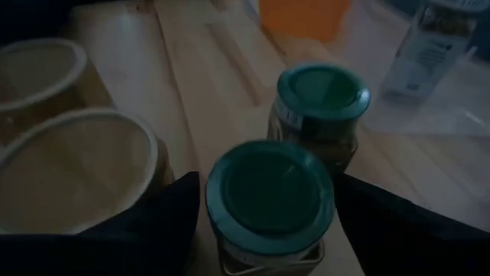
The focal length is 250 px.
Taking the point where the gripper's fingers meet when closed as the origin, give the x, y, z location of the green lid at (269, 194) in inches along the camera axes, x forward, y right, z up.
(-1.0, -0.1, 0.0)
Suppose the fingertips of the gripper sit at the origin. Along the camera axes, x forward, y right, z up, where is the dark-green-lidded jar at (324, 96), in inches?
(0.3, 1.0, 1.5)
